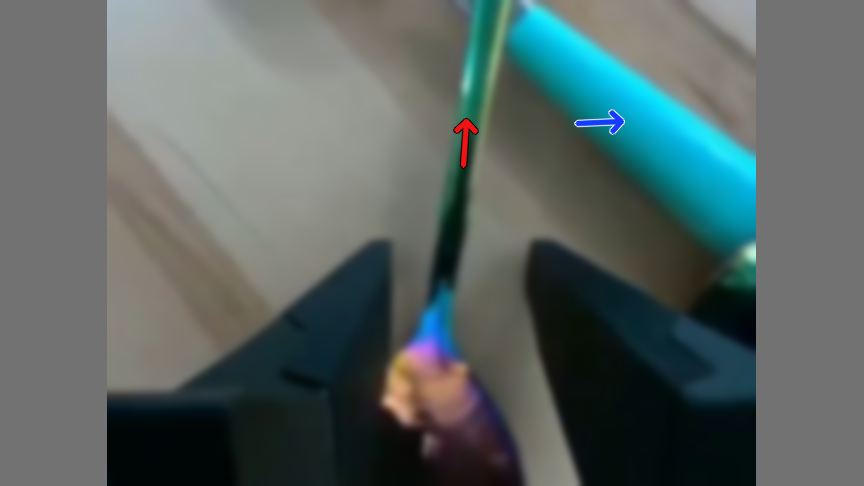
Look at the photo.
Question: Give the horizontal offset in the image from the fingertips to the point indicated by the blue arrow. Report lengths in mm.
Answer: 23 right

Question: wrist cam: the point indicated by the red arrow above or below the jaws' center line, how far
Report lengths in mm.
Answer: 27 up

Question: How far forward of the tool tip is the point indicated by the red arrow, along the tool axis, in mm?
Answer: 5

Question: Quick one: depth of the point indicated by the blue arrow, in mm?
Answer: 99

